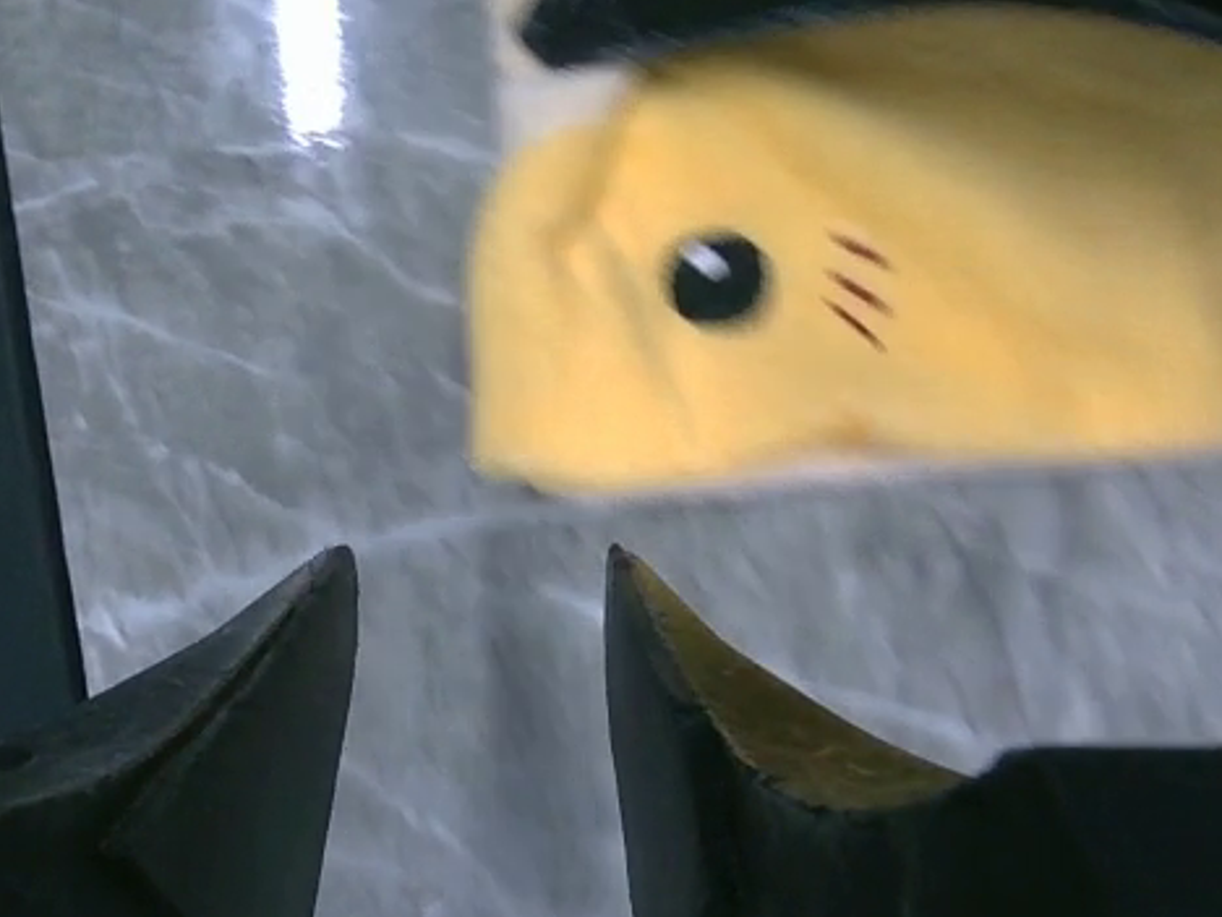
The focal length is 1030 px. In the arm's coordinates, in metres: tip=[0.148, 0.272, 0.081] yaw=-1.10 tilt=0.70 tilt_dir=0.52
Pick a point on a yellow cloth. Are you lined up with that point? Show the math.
Yellow cloth: pixel (1032, 225)
Where the gripper would land if lowered vertically: (503, 480)
Error right in the image ≈ 0.098 m
Error up in the image ≈ 0.051 m
Image right, in the arm's axes = (cos(yaw), sin(yaw)) = (cos(-1.10), sin(-1.10)) = (0.454, -0.891)
Image up, in the arm's axes = (-sin(yaw), cos(yaw)) = (0.891, 0.454)
Move = error right · image right + error up · image up = 0.098 · (0.454, -0.891) + 0.051 · (0.891, 0.454) = (0.090, -0.064) m
New position = tip + move = (0.148, 0.272) + (0.090, -0.064) = (0.238, 0.208) m
Distance to move = √(0.090² + (-0.064)²) = 0.110 m
Lined up (within 0.02 m)? 0.110 ≥ 0.02, so no
